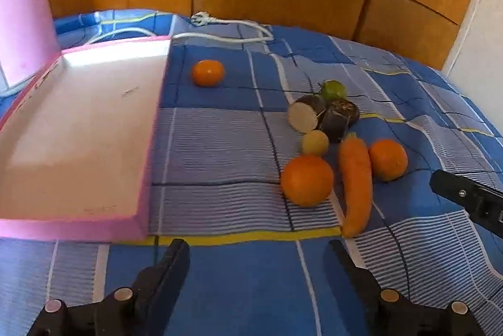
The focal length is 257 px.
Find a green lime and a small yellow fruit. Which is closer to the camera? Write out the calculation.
Green lime: at (335, 90), depth ~ 29.0 cm
Small yellow fruit: at (316, 142), depth ~ 22.1 cm
Compare the depths: 22.1 < 29.0
Closer: small yellow fruit
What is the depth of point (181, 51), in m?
0.33
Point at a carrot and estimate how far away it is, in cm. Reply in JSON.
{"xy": [357, 185], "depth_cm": 19.1}
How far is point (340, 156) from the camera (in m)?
0.21
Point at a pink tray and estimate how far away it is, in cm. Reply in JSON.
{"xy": [51, 219], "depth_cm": 11.3}
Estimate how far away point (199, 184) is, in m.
0.19
